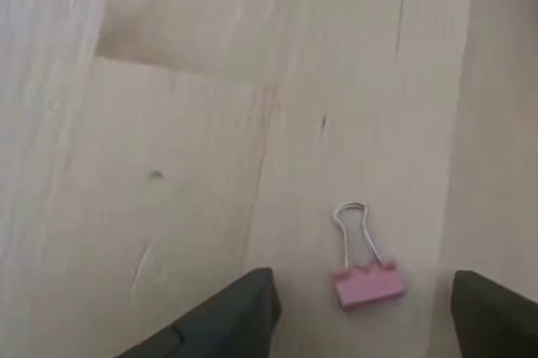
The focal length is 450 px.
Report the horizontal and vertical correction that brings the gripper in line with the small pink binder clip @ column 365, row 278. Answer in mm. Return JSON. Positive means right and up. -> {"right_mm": 0, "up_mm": 7}
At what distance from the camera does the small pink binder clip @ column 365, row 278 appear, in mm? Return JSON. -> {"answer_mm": 107}
